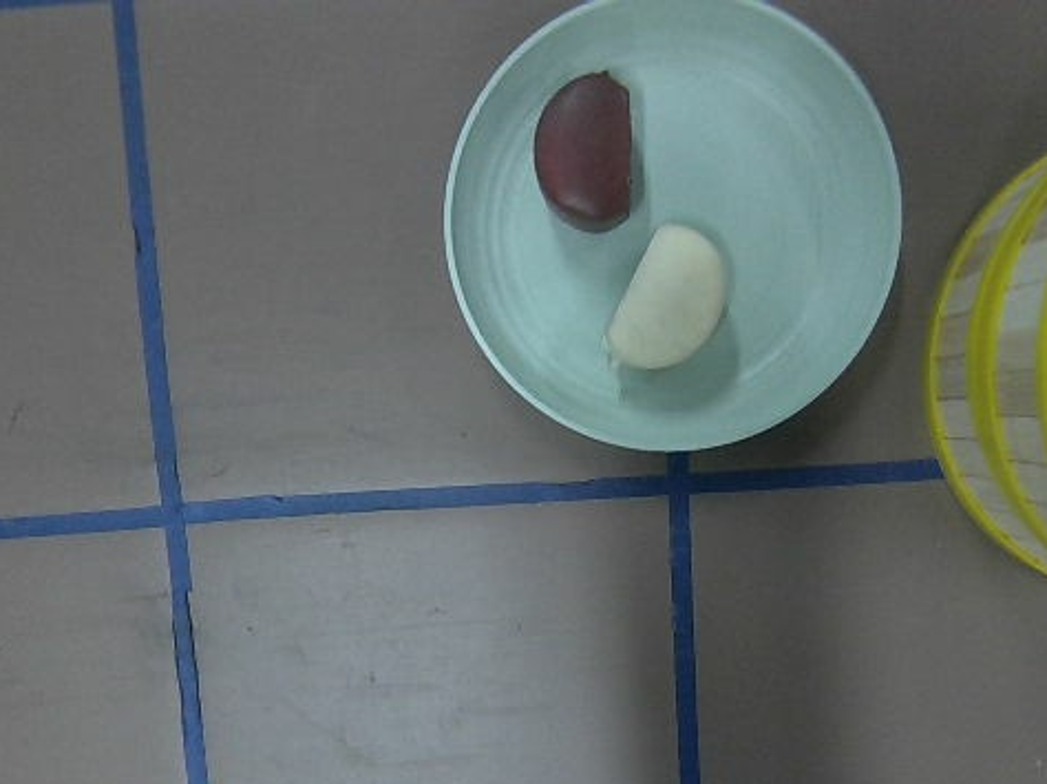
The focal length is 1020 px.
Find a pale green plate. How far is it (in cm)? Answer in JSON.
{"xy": [756, 131], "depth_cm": 46.1}
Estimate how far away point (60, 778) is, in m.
0.504
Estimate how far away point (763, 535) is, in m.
0.486
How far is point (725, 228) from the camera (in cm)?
46.7
